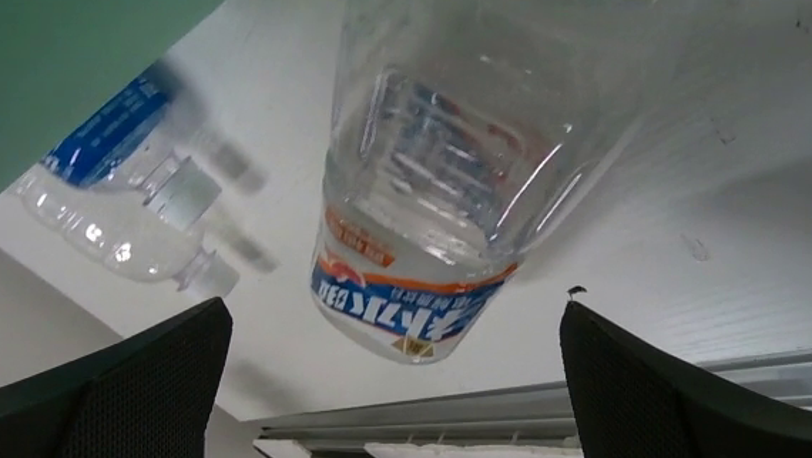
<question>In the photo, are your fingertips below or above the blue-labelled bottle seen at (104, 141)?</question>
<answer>below</answer>
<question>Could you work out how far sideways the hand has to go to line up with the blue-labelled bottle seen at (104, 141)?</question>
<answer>0.131 metres left</answer>
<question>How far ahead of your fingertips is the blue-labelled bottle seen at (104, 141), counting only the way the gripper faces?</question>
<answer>0.106 metres</answer>
